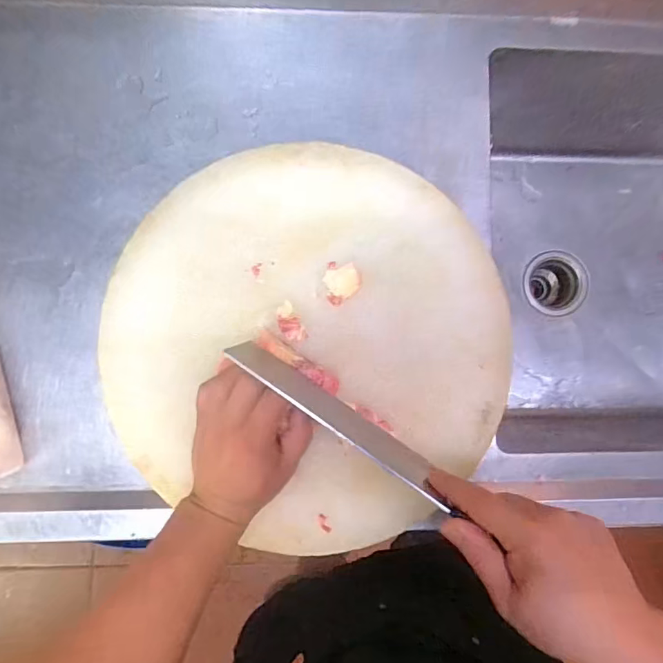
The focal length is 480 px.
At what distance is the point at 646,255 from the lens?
832 mm

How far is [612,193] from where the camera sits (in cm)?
81.5

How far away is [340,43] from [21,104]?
0.350 m

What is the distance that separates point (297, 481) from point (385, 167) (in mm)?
316

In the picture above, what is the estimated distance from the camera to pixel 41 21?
514 millimetres

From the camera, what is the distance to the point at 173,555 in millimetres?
365

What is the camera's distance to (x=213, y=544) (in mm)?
385

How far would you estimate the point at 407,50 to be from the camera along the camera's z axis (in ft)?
1.769

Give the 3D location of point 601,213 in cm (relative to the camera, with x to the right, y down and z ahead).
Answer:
(45.8, -20.0, 81.9)

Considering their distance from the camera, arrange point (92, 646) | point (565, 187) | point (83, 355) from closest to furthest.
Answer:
point (92, 646), point (83, 355), point (565, 187)

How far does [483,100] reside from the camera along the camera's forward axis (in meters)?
0.538

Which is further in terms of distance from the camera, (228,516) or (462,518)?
(228,516)

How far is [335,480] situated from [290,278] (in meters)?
0.199

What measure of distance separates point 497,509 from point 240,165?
376 mm

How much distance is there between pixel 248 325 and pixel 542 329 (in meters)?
0.565

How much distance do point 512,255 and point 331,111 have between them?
443mm

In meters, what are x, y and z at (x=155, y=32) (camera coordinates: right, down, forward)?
(-0.191, -0.324, 0.523)

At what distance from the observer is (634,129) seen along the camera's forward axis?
2.458 ft

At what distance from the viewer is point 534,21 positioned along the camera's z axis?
54.8 centimetres

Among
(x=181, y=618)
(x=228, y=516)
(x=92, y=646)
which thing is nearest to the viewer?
(x=92, y=646)

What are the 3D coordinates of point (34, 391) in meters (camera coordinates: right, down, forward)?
(-0.308, 0.062, 0.501)

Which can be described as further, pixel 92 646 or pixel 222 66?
pixel 222 66

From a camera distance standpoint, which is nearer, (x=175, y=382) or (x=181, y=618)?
(x=181, y=618)
